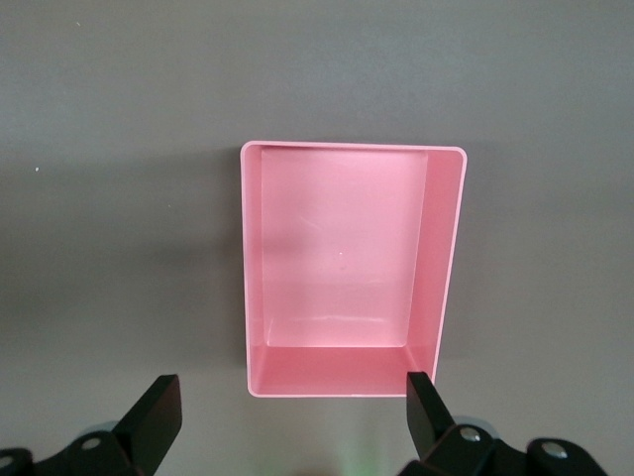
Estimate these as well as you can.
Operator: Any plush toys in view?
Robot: no
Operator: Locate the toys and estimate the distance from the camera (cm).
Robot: toys not visible
Operator: Does the spot at 53,138 sit beyond the 30 cm mark from the camera?
Robot: yes
Operator: Does this frame include the pink plastic bin?
Robot: yes
Operator: Between the spot at 411,180 and the spot at 210,265, what's the distance? In cm, please. Number only.
Robot: 30.0
